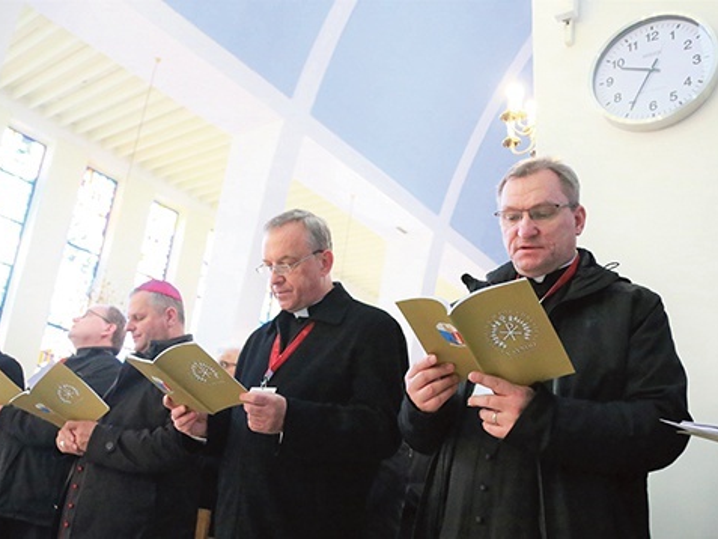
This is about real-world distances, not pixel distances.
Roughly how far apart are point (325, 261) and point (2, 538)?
2.10m

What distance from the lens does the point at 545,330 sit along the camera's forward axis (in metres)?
1.44

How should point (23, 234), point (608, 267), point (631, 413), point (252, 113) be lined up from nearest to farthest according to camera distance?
point (631, 413)
point (608, 267)
point (252, 113)
point (23, 234)

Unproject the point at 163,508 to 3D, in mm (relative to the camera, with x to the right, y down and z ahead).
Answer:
(-744, 906, 2806)

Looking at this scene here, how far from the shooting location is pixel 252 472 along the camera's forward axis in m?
2.35

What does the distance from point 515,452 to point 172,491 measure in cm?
160

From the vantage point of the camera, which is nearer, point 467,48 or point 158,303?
point 158,303

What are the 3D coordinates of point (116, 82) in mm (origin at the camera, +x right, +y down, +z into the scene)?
(-3734, -2887, 11361)

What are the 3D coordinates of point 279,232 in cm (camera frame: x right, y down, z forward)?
(-28, -13, 260)

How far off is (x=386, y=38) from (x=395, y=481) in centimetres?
655

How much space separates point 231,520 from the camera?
7.55ft

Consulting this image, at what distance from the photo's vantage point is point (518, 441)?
1580 millimetres

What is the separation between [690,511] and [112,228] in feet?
42.0

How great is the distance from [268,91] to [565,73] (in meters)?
5.00

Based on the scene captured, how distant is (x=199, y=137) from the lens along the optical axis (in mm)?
13094

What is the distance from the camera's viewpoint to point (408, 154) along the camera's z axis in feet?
33.1

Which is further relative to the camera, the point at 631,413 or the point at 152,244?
the point at 152,244

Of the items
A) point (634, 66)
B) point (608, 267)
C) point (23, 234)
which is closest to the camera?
point (608, 267)

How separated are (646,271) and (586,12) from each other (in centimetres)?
128

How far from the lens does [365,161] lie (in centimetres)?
945

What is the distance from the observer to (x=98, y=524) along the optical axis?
2732 millimetres

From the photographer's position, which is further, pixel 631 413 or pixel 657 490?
pixel 657 490

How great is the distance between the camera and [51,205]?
12646mm
